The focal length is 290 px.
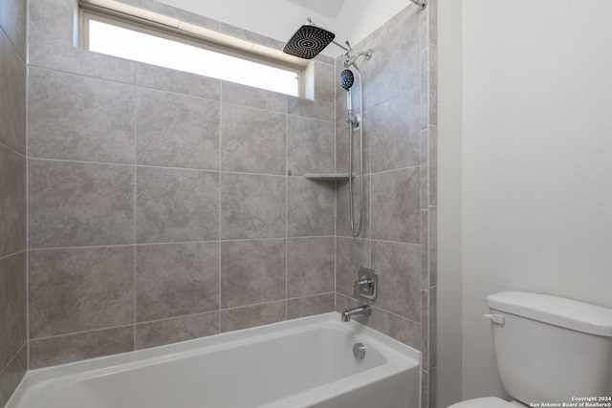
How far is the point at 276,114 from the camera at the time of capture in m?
1.73

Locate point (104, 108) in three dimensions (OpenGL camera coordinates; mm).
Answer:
(-911, 433, -1323)

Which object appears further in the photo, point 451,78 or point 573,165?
point 451,78

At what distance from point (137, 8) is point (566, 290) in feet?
7.26

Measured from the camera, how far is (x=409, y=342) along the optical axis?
1407mm

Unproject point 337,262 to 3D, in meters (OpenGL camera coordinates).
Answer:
(0.20, -0.38, -1.91)

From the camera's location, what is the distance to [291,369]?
1.66 metres

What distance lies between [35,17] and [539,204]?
86.2 inches

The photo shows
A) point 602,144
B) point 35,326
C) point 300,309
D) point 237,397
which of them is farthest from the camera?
point 300,309

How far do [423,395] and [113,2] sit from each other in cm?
233

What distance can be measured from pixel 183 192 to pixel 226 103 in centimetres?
53

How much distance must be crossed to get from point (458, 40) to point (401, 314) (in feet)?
4.53

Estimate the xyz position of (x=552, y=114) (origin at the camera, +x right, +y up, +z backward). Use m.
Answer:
(0.95, 0.35, -1.13)

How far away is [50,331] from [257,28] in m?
1.81

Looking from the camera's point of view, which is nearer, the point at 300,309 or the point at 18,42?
the point at 18,42

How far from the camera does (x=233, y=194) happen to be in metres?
1.61

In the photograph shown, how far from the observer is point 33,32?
3.96 feet

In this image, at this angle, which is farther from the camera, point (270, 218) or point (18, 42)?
point (270, 218)

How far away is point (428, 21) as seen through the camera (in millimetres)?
1325

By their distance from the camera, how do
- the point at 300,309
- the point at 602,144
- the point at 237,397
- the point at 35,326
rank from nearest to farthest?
the point at 602,144 → the point at 35,326 → the point at 237,397 → the point at 300,309

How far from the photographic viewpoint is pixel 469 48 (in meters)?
1.42

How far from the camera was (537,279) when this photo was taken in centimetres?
117

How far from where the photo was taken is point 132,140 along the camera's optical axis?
4.50 ft
